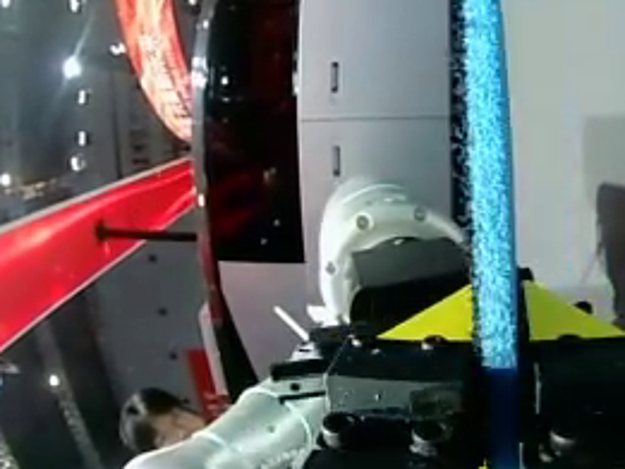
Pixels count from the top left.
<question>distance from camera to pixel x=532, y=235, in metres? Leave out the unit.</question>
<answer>0.693</answer>
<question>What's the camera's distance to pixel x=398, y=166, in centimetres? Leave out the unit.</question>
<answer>256.0</answer>
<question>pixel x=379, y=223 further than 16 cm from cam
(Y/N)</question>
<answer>Y</answer>
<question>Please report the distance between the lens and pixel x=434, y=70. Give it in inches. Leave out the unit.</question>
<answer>95.5</answer>
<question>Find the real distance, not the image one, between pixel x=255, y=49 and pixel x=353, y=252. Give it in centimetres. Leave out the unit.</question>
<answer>248.9</answer>
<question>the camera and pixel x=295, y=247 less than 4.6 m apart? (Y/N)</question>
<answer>Y</answer>
